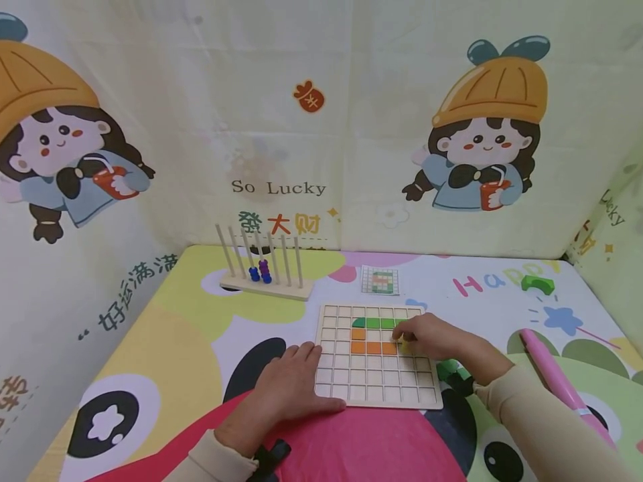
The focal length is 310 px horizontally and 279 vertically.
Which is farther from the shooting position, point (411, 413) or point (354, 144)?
point (354, 144)

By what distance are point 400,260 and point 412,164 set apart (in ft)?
0.890

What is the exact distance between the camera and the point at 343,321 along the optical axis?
24.91 inches

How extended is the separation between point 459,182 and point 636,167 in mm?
358

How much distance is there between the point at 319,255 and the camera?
2.646ft

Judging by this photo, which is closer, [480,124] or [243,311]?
[480,124]

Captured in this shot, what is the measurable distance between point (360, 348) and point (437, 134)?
49.1cm

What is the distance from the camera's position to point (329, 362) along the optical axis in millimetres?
566

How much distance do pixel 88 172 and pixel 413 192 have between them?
68.7 cm

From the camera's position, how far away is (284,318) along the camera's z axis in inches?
25.57

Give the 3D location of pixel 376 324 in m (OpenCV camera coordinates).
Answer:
(0.112, 0.188, 0.623)

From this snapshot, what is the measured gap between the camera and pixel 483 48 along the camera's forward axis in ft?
1.647

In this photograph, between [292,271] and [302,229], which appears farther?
[302,229]

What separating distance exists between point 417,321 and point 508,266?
0.403 metres

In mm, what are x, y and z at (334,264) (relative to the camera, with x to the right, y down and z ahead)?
(34, 65, 772)

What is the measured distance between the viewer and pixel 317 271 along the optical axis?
2.459 ft

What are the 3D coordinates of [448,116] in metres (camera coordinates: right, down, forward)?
(0.244, -0.266, 0.574)

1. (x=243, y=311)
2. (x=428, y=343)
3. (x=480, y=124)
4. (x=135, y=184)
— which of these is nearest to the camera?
(x=428, y=343)

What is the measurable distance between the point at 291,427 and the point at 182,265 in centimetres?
47.8

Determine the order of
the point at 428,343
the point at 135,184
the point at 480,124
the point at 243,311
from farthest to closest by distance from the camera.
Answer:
the point at 135,184, the point at 243,311, the point at 480,124, the point at 428,343

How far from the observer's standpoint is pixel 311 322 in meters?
0.636

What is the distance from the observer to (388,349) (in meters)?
0.578

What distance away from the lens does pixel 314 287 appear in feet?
2.325
